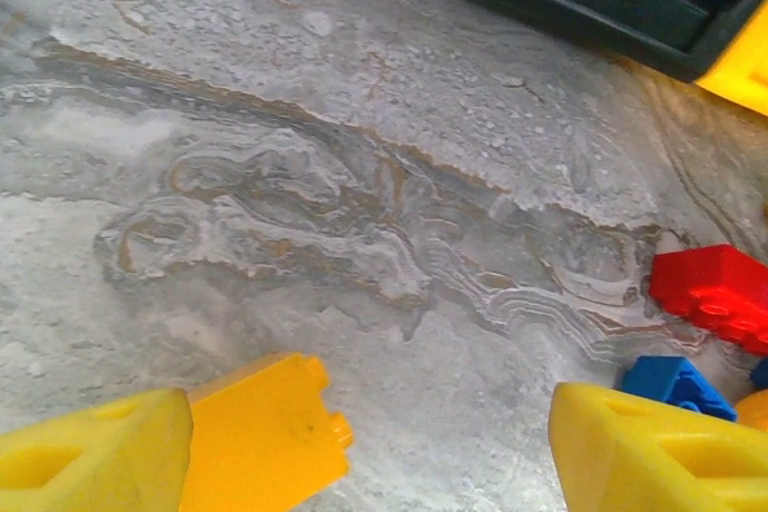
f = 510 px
Sliding the yellow-orange lego at [264, 442] toward the red lego at [716, 294]? Push it right or left, as the camera sees it?
right
Does moving the yellow-orange lego at [264, 442] rightward, as the camera sees it, eat into the gap between it and the red lego at [716, 294]?
yes
In a camera frame with z pointing forward, is the z-offset from the yellow-orange lego at [264, 442] to the red lego at [716, 294] negative or positive?
positive
